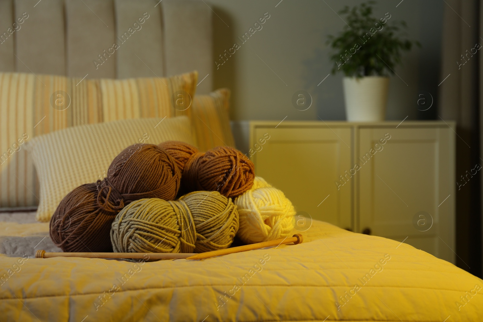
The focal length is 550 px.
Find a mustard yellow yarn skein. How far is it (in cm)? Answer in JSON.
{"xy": [176, 225], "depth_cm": 92.0}
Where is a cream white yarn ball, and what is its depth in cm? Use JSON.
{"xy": [264, 213], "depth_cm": 97.5}
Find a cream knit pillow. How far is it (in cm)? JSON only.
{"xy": [91, 152], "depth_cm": 123.4}
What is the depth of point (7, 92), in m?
1.400
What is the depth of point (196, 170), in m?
1.038
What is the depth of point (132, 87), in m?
1.516
